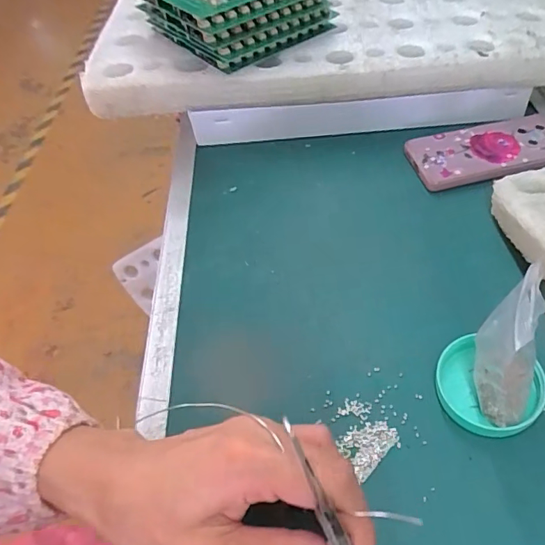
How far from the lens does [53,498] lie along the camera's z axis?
240mm

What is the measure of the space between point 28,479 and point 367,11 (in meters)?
0.506

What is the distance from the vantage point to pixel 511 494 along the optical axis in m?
0.237

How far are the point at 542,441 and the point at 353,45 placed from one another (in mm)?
394

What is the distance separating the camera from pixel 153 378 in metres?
0.326

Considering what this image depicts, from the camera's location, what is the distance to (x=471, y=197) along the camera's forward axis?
1.313 ft

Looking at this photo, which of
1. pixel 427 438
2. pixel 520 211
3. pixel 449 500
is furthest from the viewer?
pixel 520 211

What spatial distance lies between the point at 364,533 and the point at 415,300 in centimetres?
19.2

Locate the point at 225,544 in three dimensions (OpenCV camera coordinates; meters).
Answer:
(-0.018, 0.115, 0.205)

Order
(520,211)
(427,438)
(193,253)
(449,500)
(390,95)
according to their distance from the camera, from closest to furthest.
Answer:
1. (449,500)
2. (427,438)
3. (520,211)
4. (193,253)
5. (390,95)

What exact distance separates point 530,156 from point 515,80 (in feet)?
0.258

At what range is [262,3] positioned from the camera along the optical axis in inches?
17.32

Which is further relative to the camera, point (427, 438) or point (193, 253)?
point (193, 253)

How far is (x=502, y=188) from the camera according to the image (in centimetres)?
36.2

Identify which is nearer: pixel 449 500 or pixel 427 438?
pixel 449 500

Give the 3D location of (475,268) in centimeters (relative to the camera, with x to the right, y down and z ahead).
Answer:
(16.5, -0.4, 35.8)

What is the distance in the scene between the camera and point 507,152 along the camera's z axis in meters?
0.416

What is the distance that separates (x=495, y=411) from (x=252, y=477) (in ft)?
0.504

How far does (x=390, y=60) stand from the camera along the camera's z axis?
1.425ft

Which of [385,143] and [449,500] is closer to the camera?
[449,500]

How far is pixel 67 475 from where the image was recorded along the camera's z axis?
237 millimetres

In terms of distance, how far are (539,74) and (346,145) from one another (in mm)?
200

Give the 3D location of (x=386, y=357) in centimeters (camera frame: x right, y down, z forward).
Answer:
(7.9, 5.7, 31.0)
